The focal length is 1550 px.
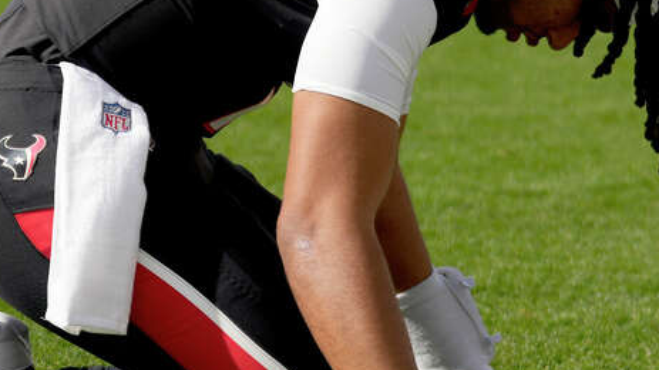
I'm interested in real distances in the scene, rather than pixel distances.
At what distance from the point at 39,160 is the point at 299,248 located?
57cm

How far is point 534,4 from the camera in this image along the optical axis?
8.52 feet

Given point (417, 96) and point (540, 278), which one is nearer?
point (540, 278)

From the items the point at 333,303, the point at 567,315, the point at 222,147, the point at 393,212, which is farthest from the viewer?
the point at 222,147

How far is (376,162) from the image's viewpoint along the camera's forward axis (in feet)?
7.67

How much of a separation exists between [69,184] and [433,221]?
7.17 ft

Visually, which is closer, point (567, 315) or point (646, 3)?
point (646, 3)

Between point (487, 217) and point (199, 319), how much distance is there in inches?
84.5

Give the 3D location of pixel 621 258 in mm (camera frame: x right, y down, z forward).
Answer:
(814, 204, 4324)

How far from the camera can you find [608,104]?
6164 mm

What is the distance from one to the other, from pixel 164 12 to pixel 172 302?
0.50m

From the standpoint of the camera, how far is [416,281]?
3.08 m

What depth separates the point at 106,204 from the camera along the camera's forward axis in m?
2.58

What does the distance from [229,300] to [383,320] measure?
41 centimetres

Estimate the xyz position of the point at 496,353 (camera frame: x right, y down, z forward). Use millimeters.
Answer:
(385, 390, 3587)

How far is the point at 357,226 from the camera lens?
91.5 inches

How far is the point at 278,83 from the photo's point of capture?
278cm

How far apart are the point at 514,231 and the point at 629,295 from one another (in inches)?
23.6

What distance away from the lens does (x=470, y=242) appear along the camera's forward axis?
445 cm

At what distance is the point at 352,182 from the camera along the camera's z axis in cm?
232

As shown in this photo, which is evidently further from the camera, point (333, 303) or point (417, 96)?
point (417, 96)

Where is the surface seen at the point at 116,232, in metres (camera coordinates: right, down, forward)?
(-0.36, 0.08, 2.57)

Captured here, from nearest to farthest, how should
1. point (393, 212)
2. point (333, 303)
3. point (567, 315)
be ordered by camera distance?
point (333, 303) → point (393, 212) → point (567, 315)
